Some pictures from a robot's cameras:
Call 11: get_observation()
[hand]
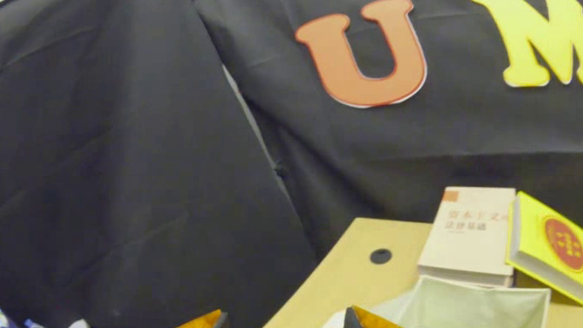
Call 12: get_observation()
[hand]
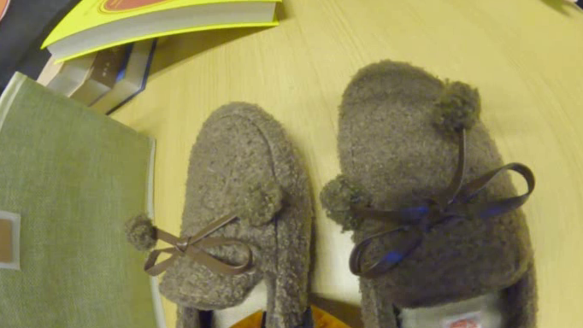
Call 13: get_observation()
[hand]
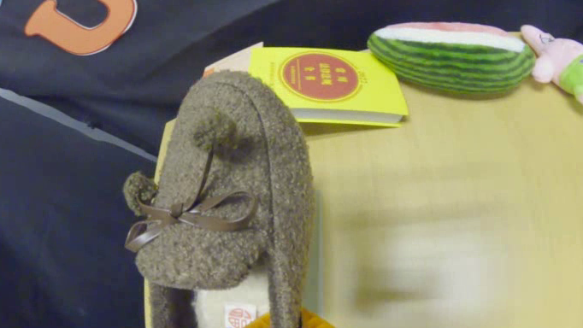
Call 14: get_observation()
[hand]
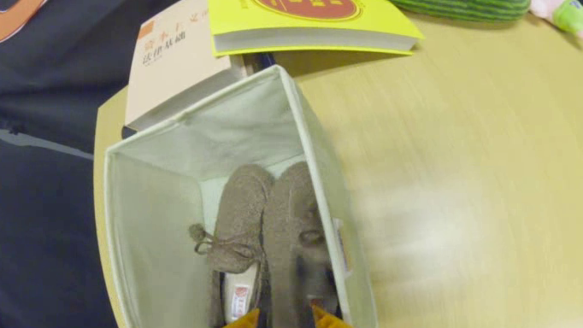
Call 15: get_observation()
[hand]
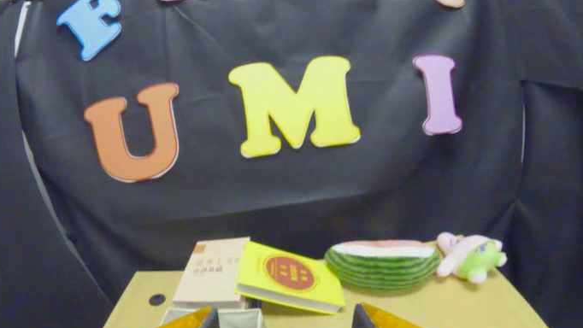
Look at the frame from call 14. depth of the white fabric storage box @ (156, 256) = 252 mm
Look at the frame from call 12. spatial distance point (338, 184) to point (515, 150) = 135 mm
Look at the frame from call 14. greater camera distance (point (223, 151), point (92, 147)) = point (92, 147)
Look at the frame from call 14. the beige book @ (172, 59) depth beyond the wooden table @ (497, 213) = 80 mm
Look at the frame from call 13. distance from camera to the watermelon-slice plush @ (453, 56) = 343 mm
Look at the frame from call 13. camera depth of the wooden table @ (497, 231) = 314 mm
